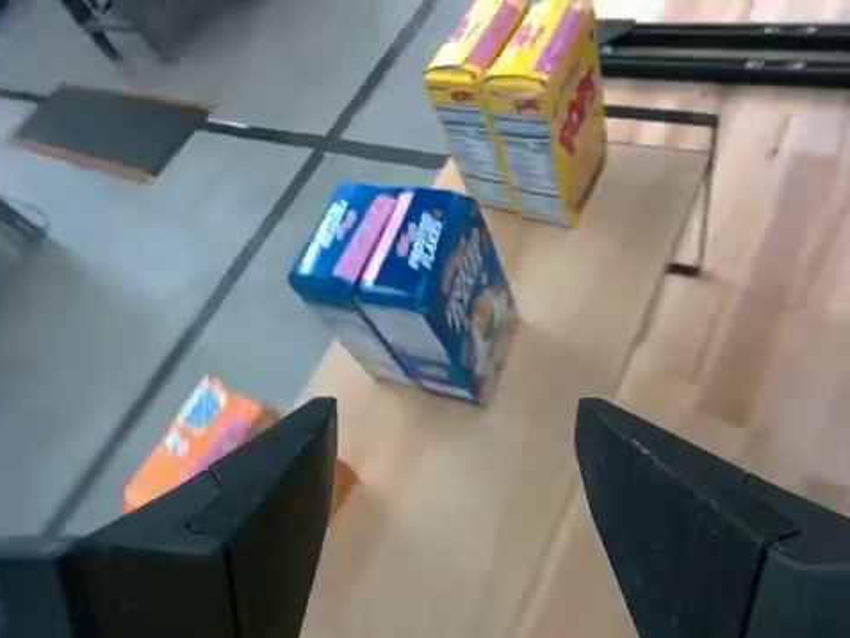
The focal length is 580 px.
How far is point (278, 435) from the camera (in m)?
0.087
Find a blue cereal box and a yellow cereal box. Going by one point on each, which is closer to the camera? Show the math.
Blue cereal box: pixel (330, 264), depth ≈ 29.4 cm
Yellow cereal box: pixel (465, 56), depth ≈ 34.3 cm
Depths: 29.4 < 34.3
Answer: blue cereal box
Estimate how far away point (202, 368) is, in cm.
186.5
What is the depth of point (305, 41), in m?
2.694
